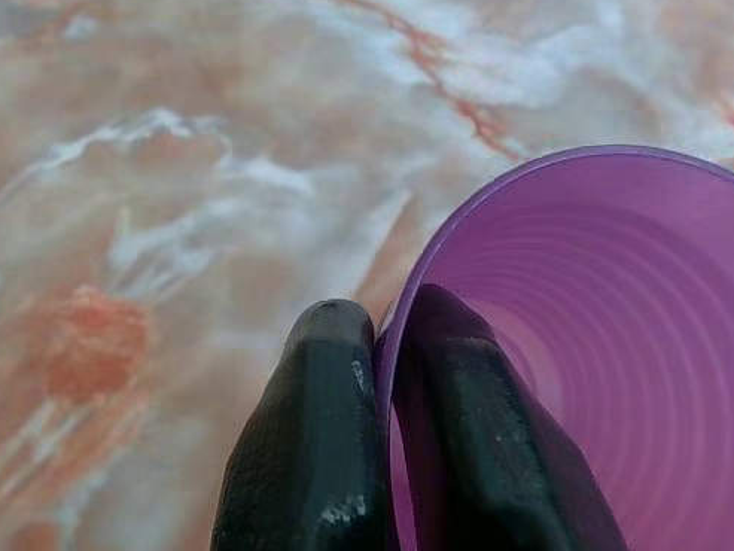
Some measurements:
the surface at column 48, row 0 distance from lens ... 31 cm.
depth reading for the surface at column 499, row 425 ... 6 cm.
the surface at column 91, row 374 observed depth ... 18 cm.
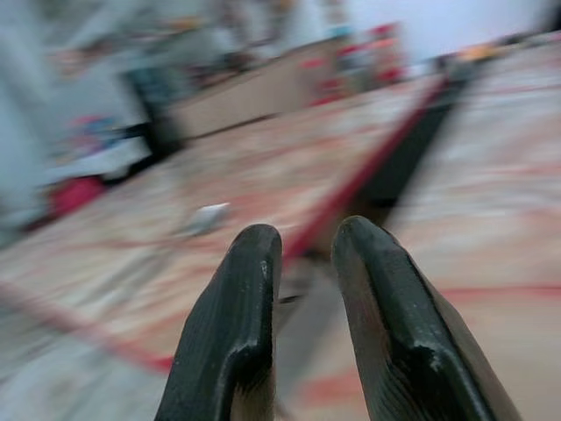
the surface at column 169, row 282 distance from lens ... 33 cm.
depth reading for the surface at column 40, row 239 ... 67 cm.
the surface at column 199, row 213 observed depth ... 47 cm.
